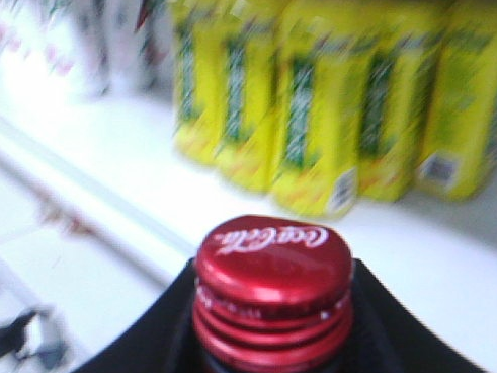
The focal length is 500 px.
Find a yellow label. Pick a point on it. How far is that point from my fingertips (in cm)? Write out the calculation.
Where the fingertips would meet: at (275, 294), depth ≈ 12.0 cm
Yellow label: at (489, 33), depth ≈ 39.8 cm
Ahead = object depth − fingertip depth = 39.8 − 12.0 = 27.8 cm
Right of the fingertips ≈ 16.9 cm
Down from the fingertips ≈ -13.7 cm
Distance = √(ahead² + right² + down²) = √(27.8² + 16.9² + (-13.7)²) = 35.3 cm
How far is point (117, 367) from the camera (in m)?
0.073
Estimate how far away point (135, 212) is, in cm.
43.2
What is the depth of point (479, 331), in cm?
33.4
